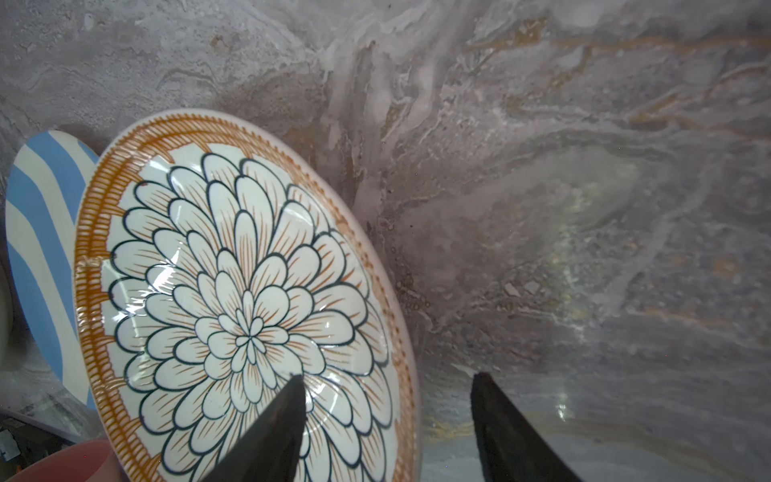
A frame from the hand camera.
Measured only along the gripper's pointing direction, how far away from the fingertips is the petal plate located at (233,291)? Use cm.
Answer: 6.0 cm or so.
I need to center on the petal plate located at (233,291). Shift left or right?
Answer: My answer: left.
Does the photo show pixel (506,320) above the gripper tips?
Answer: Yes.
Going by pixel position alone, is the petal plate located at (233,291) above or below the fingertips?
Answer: The petal plate located at (233,291) appears above the fingertips in the image.
